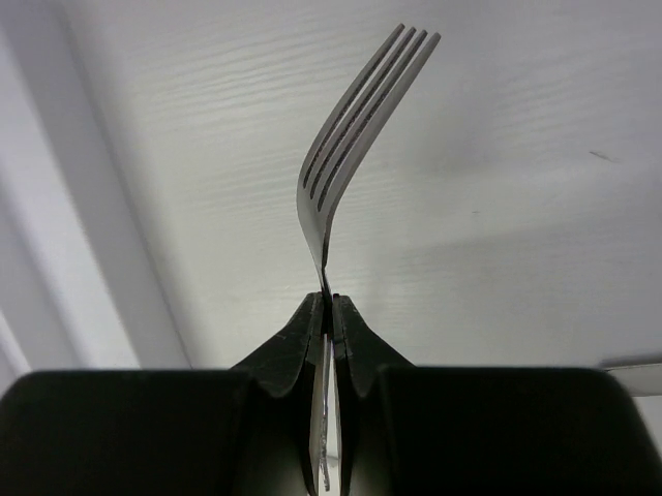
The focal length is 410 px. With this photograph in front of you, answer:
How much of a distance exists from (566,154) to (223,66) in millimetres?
159

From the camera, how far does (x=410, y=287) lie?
210mm

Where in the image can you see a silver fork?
[363,113]

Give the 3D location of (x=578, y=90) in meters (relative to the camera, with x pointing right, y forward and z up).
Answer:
(0.098, 0.157, 0.061)

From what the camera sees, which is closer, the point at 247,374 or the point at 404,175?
the point at 247,374

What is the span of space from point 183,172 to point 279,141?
0.202 ft

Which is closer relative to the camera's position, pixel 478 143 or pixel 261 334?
pixel 478 143

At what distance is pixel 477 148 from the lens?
0.176m

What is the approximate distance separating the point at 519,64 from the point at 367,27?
6.4cm

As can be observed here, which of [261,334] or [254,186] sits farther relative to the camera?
[261,334]

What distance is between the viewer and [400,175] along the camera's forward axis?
190 millimetres

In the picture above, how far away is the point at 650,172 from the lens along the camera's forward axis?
0.160 meters

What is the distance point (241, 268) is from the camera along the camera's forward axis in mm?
237

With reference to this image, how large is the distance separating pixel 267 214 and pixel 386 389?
0.629 feet

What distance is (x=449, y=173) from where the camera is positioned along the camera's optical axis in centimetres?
18.3

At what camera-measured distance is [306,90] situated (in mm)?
188

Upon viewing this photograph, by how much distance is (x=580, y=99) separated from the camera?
0.158 m

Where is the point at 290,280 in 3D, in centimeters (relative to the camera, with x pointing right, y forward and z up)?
(-2.1, 23.0, -1.9)
